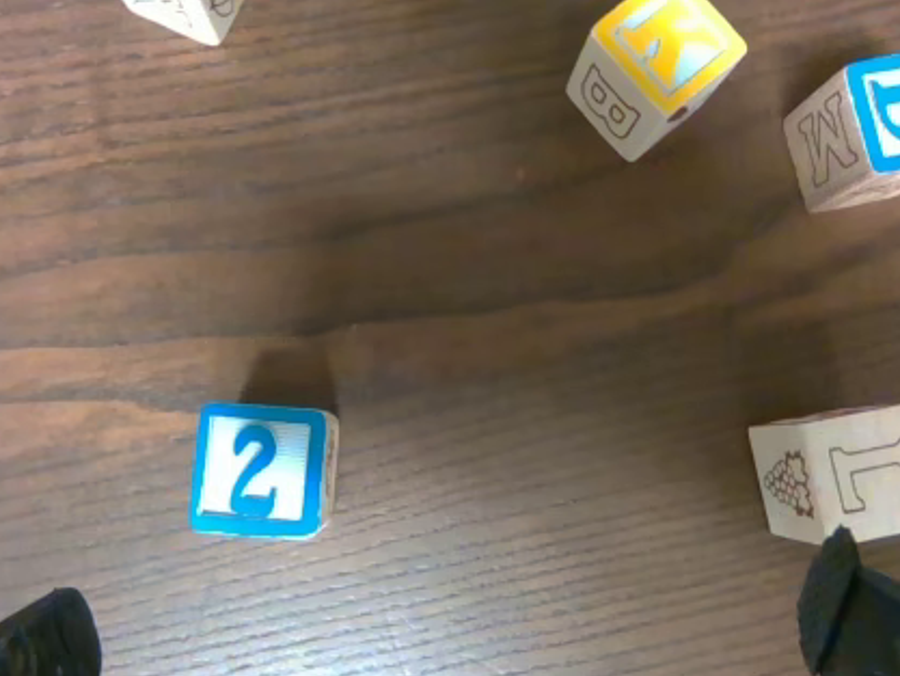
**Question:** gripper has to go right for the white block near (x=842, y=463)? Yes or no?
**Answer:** yes

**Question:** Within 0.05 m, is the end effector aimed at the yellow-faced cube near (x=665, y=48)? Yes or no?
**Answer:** no

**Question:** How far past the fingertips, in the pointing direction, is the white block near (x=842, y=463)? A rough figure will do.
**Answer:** 0.07 m

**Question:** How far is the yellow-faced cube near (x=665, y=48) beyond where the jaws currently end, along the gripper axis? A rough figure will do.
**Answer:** 0.13 m

